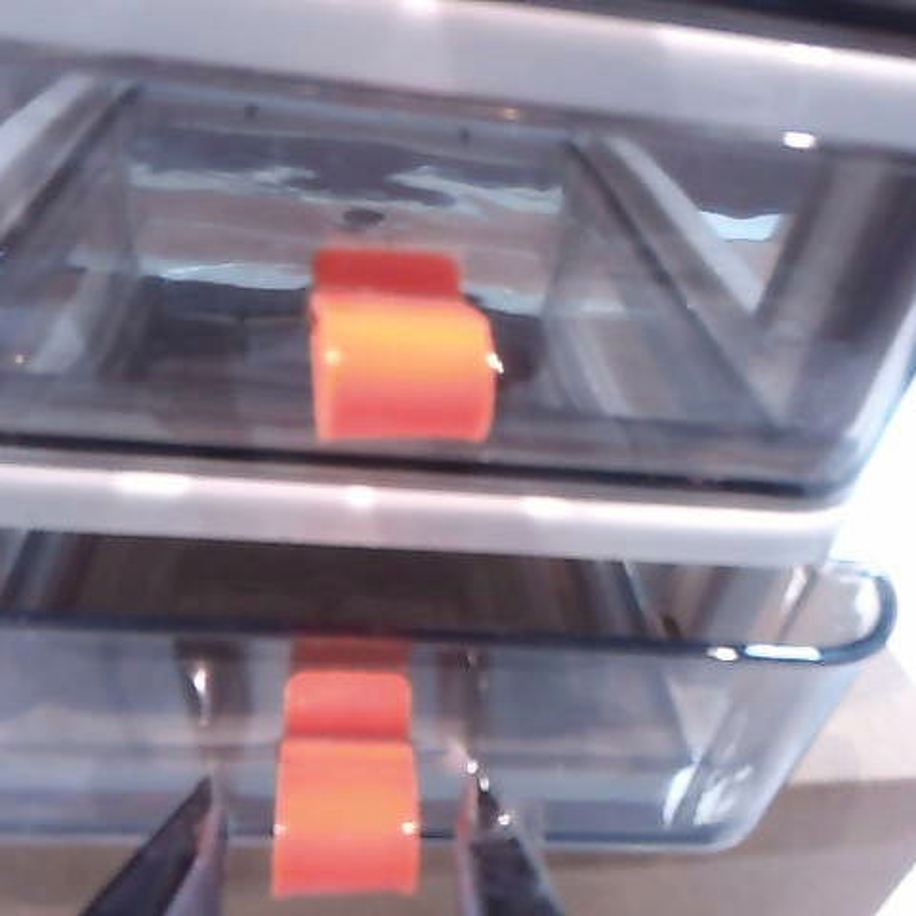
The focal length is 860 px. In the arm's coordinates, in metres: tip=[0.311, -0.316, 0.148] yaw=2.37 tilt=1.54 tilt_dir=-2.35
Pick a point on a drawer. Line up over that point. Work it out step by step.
Drawer: pixel (346, 735)
Spot straight below the gripper: (335, 862)
Gap right in the image: about 0.000 m
Gap up in the image: about 0.016 m
Image right, in the arm's axes = (cos(yaw), sin(yaw)) = (cos(2.37), sin(2.37)) = (-0.717, 0.697)
Image up, in the arm's axes = (-sin(yaw), cos(yaw)) = (-0.697, -0.717)
Move = gap right * image right + gap up * image up = 0.000 * (-0.717, 0.697) + 0.016 * (-0.697, -0.717) = (-0.011, -0.011) m
Goal = tip + move = (0.311, -0.316) + (-0.011, -0.011) = (0.300, -0.327) m
Length of the move = sqrt((-0.011)^2 + (-0.011)^2) = 0.016 m
Lined up before moving (within 0.02 m)? 0.016 < 0.02, so yes
